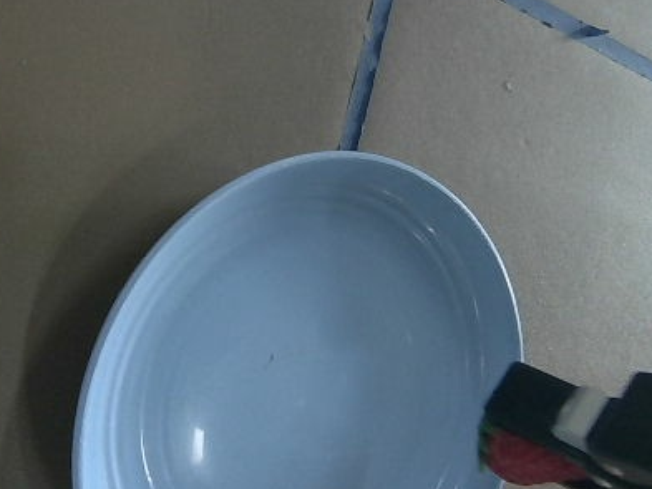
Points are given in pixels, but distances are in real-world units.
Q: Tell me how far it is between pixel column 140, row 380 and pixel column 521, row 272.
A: 19.9 centimeters
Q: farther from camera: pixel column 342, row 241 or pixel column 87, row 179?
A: pixel column 342, row 241
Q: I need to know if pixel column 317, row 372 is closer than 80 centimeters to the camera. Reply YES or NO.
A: YES
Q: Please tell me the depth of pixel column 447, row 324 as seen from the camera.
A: 34.3 centimeters
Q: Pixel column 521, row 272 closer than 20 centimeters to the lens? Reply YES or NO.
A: NO
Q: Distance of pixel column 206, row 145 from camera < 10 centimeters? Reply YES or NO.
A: NO
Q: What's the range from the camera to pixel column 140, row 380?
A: 26.2 centimeters
